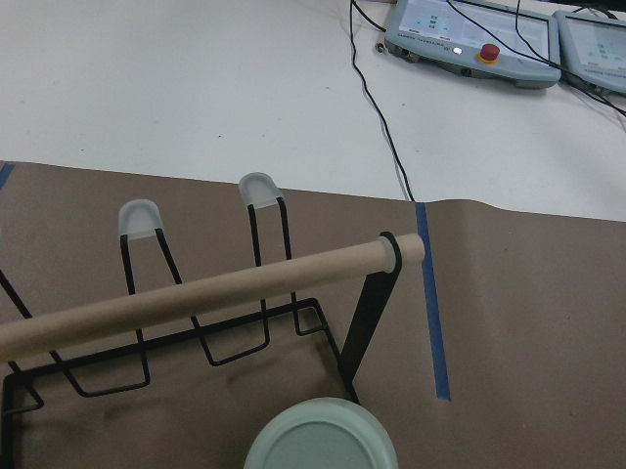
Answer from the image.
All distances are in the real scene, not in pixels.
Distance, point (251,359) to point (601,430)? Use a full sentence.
The 3D distance between point (251,359) and point (601,430) comes to 26.9 centimetres.

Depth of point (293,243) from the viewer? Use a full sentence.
The distance between the camera and point (293,243) comes out to 41.5 centimetres.

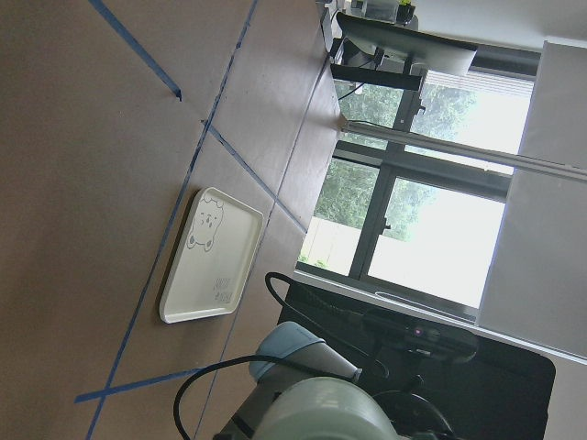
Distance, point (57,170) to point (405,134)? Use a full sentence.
The 3D distance between point (57,170) and point (405,134) comes to 116.8 centimetres.

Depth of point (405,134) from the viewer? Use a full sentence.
The distance between the camera and point (405,134) comes out to 138.1 centimetres.

